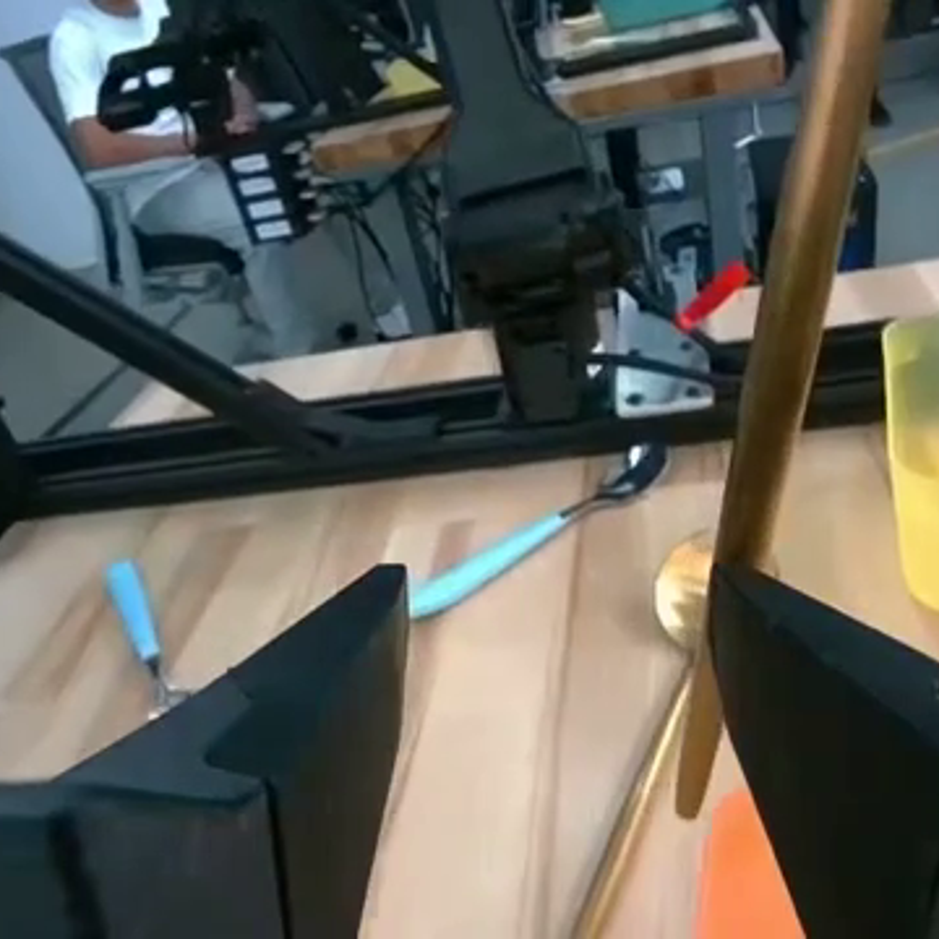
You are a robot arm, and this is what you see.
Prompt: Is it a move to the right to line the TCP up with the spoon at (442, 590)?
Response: no

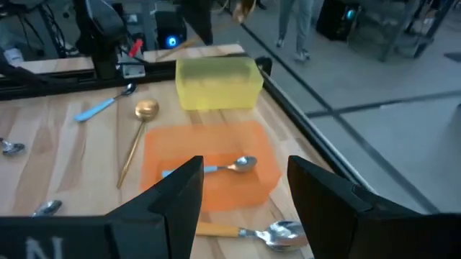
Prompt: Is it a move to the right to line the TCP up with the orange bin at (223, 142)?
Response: no

